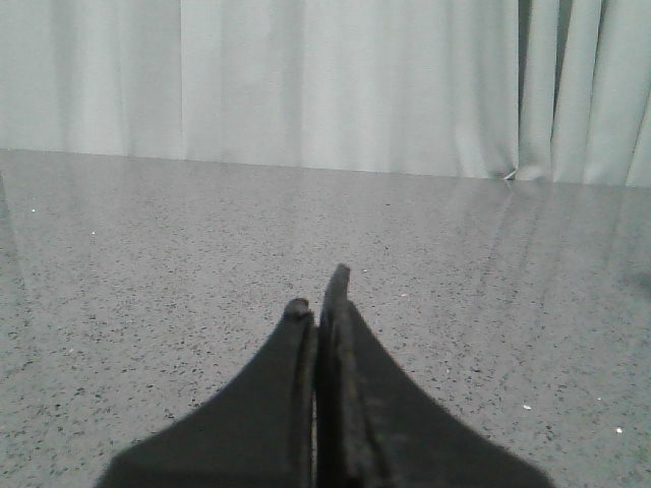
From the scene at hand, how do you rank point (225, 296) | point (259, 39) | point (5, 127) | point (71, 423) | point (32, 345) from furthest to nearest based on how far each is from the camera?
point (5, 127) > point (259, 39) > point (225, 296) > point (32, 345) > point (71, 423)

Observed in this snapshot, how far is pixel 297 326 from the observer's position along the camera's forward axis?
106 millimetres

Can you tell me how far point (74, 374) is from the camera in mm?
268

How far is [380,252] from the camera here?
1.522ft

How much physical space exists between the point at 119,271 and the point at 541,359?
0.310m

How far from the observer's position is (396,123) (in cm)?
76.7

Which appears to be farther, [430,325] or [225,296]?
[225,296]

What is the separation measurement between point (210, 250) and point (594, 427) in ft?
1.037

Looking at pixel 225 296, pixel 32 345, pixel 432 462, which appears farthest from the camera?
pixel 225 296

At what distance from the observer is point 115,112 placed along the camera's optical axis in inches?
29.78

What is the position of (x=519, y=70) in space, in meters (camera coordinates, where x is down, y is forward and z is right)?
(-0.220, 0.733, 0.281)

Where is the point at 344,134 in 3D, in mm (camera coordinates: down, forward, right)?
(-135, 773, 28)

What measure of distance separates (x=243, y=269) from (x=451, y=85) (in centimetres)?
48.5

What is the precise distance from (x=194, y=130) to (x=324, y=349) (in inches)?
27.85

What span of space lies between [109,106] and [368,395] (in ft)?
2.557

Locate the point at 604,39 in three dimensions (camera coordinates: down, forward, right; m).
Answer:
(-0.269, 0.742, 0.411)

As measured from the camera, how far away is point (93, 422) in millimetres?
235

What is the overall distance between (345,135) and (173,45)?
11.08 inches

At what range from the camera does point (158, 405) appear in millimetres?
249

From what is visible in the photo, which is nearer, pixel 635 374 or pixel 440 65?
pixel 635 374

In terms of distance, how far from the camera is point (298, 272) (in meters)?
0.411

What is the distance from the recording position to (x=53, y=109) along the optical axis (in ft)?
2.482

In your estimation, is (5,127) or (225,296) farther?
(5,127)
